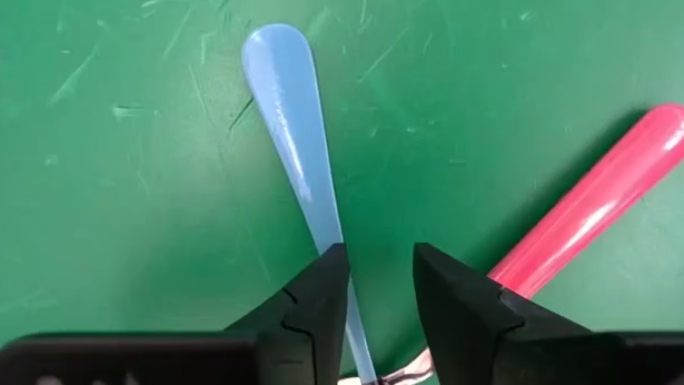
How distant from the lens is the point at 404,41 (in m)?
0.102

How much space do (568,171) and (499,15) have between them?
2.04 inches

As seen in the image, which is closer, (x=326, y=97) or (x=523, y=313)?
(x=523, y=313)

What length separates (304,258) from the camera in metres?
0.108

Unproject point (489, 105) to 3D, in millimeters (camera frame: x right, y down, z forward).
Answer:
(44, -26, 106)

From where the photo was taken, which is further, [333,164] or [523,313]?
[333,164]

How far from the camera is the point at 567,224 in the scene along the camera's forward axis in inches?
4.11

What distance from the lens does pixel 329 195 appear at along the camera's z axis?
105 millimetres

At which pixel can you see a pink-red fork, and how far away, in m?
(592, 205), 0.104 m

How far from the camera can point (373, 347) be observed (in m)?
0.113

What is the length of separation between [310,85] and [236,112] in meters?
0.022

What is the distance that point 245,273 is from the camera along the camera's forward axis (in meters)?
0.107

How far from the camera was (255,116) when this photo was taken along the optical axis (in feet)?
0.334

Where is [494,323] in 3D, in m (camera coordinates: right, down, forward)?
(0.026, 0.022, 0.060)

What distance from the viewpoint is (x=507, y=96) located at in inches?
4.17

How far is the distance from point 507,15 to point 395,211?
0.065m

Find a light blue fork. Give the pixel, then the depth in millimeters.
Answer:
(297,160), 103 millimeters

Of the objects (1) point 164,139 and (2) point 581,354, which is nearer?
(2) point 581,354

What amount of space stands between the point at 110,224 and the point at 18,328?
4.2cm
